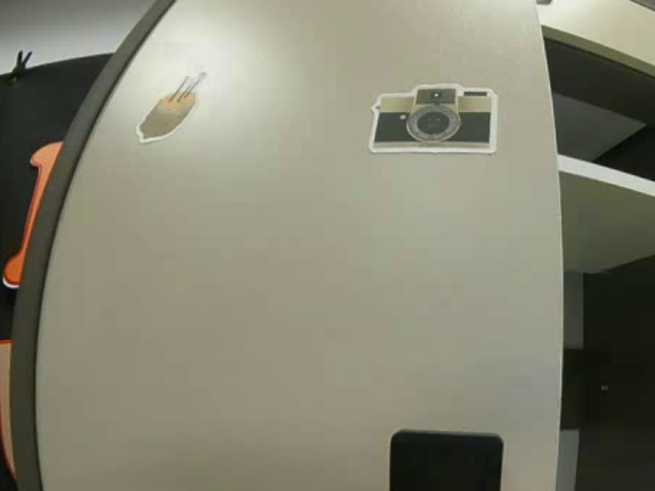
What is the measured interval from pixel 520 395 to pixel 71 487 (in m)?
0.21

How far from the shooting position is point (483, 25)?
203 millimetres

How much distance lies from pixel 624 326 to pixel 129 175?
52.1cm

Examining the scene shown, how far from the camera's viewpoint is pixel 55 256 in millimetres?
226

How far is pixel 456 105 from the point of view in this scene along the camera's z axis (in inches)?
7.22

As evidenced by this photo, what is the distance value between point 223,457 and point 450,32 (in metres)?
0.24

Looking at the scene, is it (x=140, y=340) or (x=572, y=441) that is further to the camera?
(x=572, y=441)

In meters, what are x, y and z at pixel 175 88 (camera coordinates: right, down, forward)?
(-0.093, -0.110, 0.250)

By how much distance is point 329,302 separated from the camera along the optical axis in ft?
0.53

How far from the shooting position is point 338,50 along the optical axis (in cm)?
21.2

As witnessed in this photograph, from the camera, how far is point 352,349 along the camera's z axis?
0.15 m

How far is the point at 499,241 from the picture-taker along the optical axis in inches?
6.19

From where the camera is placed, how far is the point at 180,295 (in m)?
0.18

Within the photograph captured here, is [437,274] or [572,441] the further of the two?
[572,441]

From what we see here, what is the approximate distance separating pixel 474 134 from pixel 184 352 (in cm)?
15.0

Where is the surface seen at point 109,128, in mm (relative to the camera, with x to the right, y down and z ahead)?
(-137, -90, 257)

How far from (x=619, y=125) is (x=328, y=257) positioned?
0.49m

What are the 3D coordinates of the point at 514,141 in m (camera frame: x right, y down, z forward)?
(0.072, -0.052, 0.173)

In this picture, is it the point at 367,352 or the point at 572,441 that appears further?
the point at 572,441

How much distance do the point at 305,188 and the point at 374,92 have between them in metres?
0.06

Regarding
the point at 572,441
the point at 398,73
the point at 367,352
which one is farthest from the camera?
the point at 572,441

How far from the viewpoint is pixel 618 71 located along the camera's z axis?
0.37 metres

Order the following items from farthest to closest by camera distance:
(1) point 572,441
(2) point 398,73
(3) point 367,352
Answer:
(1) point 572,441 > (2) point 398,73 > (3) point 367,352
